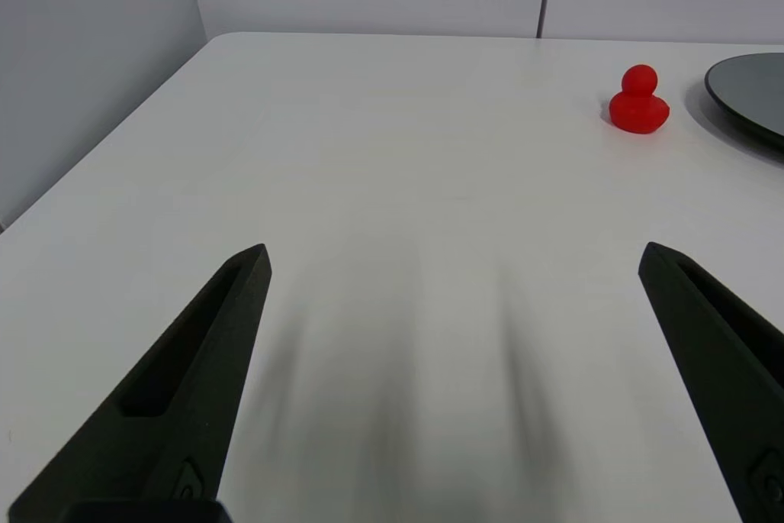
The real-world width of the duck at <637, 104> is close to 4.2 centimetres.
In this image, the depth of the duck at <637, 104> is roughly 38.2 centimetres.
